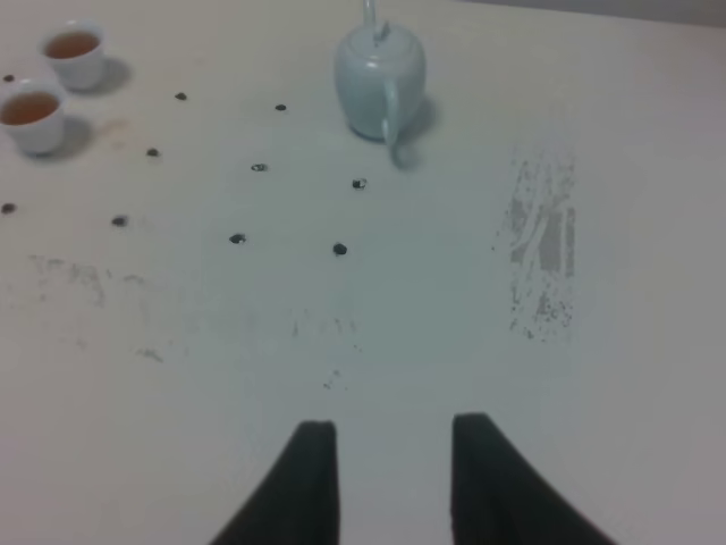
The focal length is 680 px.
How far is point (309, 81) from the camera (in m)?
0.594
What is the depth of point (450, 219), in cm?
48.6
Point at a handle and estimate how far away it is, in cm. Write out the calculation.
Position in the image: (391, 124)
Edges: (390, 80), (390, 148)
Apparent size = 148 − 80 = 68 px
Real size ≈ 5.2 cm
Depth = focal length × real size / apparent size = 680 × 5.2 / 68 = 52.0 cm
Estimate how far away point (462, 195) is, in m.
0.502
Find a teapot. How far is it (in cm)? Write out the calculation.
Position in the image: (379, 57)
Edges: (350, 126), (406, 30)
Apparent size = √((406 − 350)² + (126 − 30)²) = 111 px
Real size ≈ 8.2 cm
Depth = focal length × real size / apparent size = 680 × 8.2 / 111 = 50.2 cm
